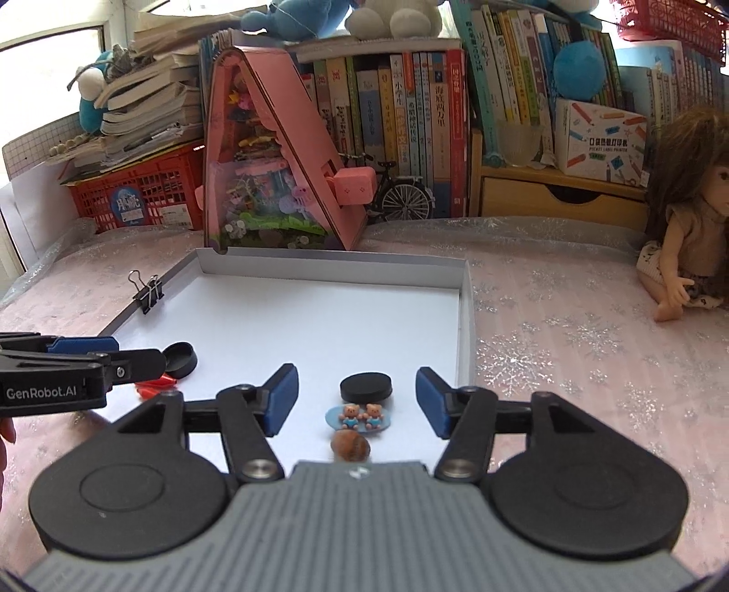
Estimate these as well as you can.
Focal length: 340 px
Operator: Please tell me the depth of pixel (x=471, y=451) as seen from the camera. No need to be exact.
Robot: About 6 cm
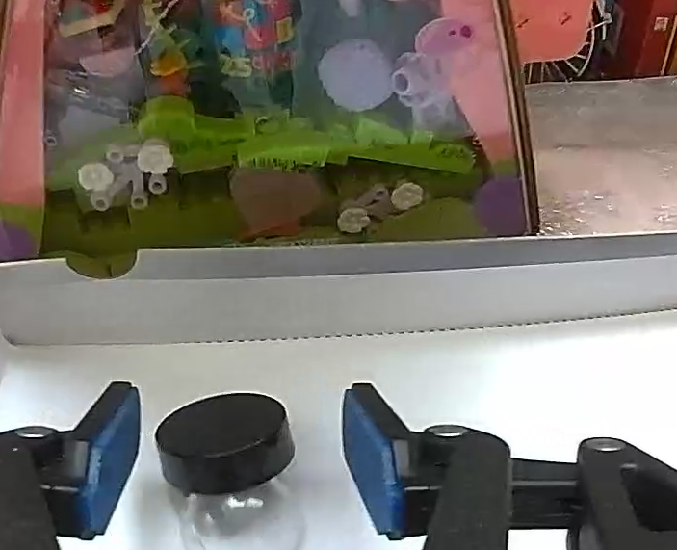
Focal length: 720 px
Operator: Please tell me the depth of pixel (x=624, y=366) as seen from the camera. No need to be exact.
Robot: About 21 cm
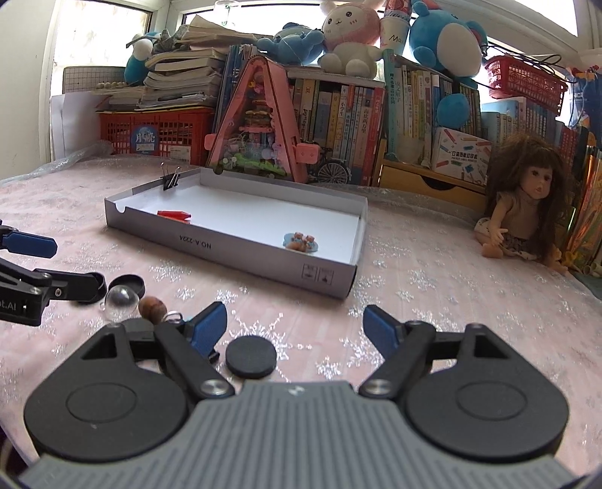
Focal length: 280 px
Operator: Please tell me the depth of pixel (x=303, y=225) as seen from the camera. No need to be exact.
Robot: About 37 cm
